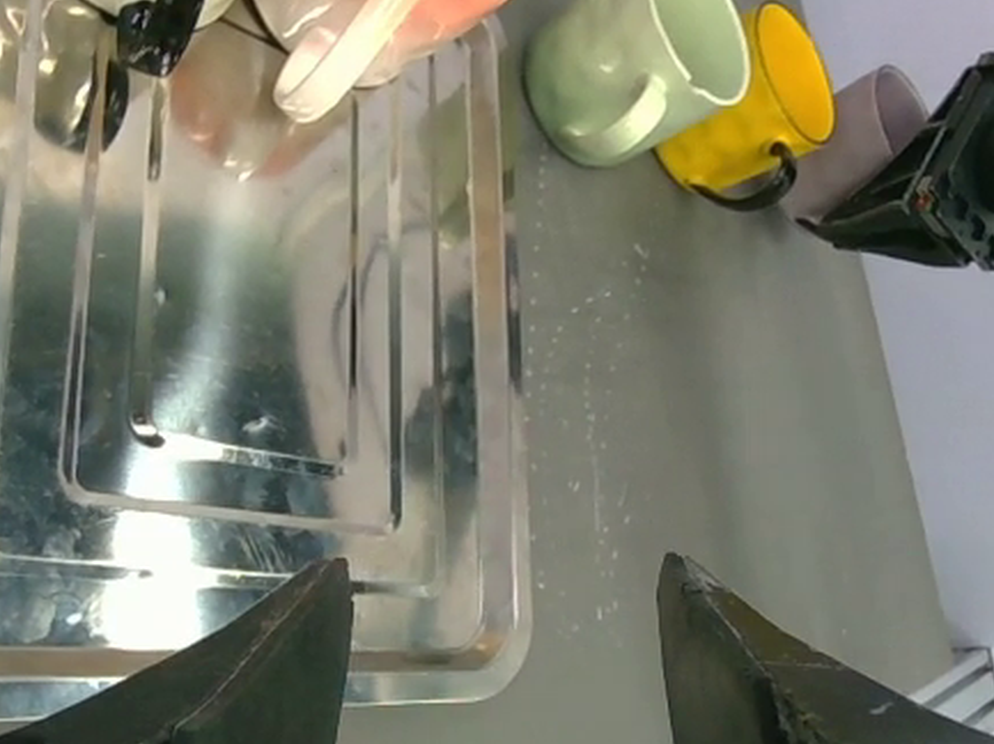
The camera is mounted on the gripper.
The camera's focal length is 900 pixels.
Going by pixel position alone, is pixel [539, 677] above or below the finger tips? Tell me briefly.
Pixel [539, 677] appears below the finger tips in the frame.
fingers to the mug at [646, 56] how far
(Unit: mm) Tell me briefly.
Around 350 millimetres to the mug at [646, 56].
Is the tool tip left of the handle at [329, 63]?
no
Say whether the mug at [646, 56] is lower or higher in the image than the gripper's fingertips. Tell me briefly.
In the image, the mug at [646, 56] appears higher than the gripper's fingertips.
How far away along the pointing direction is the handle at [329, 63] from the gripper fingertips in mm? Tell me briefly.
Roughly 239 millimetres ahead of the tips.
